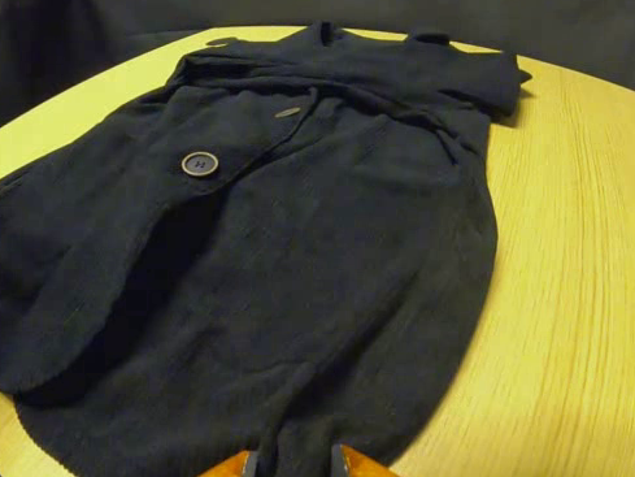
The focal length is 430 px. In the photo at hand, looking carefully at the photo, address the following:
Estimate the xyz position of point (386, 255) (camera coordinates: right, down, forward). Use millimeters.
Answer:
(35, 9, 216)

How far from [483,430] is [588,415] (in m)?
0.056

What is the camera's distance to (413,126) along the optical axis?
0.317m

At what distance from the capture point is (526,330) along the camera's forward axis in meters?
0.186

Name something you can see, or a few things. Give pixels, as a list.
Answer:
- garment [266, 267]

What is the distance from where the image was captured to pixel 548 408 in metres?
0.153

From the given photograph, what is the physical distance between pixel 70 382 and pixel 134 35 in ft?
3.485

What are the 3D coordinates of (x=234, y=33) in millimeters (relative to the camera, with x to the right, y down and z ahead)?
(-147, -469, 748)

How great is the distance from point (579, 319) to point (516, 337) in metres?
0.045

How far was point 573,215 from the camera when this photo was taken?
260 millimetres

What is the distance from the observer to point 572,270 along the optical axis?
21.8 centimetres

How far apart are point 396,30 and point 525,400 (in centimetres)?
74.5

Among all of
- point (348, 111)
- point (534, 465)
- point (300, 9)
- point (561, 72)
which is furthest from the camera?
point (300, 9)

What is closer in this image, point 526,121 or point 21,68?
point 526,121

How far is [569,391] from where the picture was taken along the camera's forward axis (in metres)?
0.159

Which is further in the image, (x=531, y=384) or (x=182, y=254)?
(x=182, y=254)

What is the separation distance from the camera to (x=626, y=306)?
19.8 centimetres

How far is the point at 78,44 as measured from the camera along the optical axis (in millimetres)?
903
